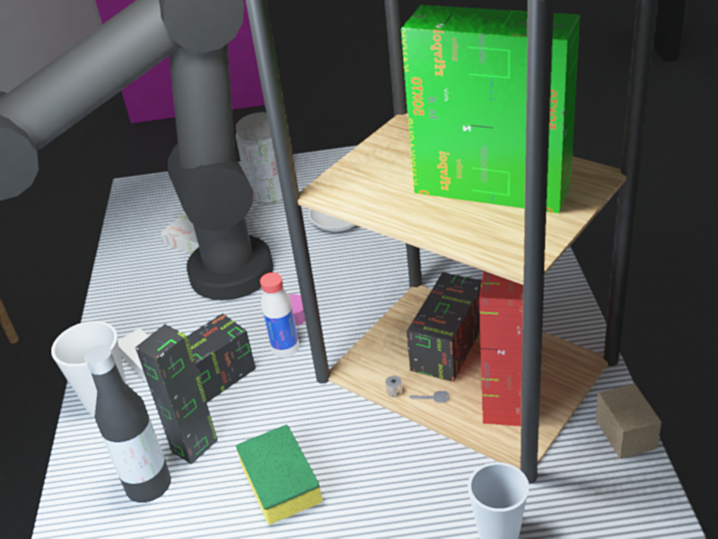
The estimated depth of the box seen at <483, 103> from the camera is 3.1 ft.
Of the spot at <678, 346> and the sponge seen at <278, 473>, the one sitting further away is the spot at <678, 346>.
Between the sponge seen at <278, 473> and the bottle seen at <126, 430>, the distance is 0.6 ft.
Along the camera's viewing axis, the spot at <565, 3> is 14.0 ft out.
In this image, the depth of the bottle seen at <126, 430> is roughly 3.4 ft.
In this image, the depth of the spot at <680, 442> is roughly 7.2 ft.
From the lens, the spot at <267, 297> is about 4.1 ft away.
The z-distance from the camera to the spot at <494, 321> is 3.5 ft.
